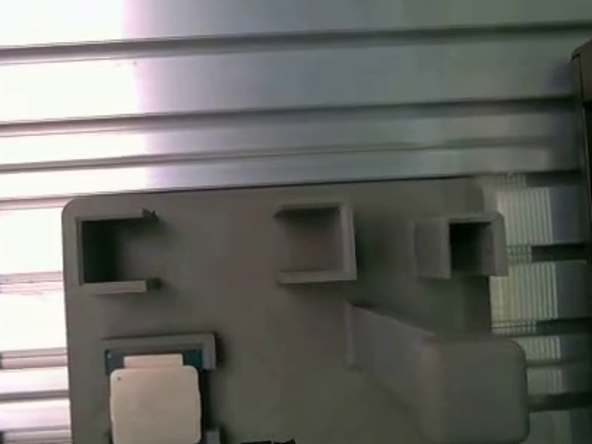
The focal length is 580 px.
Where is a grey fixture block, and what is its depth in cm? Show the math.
Position in the image: (461, 383)
Opposite edges: (423, 432), (444, 337)
Span in the image = √((444 - 423)² + (432 - 337)²) = 97 px
True span ≈ 2.8 cm
Distance = focal length × true span / span in the image = 580 × 2.8 / 97 = 16.7 cm
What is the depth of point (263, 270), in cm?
29.7
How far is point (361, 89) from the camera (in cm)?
30.7
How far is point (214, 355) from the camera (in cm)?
28.2
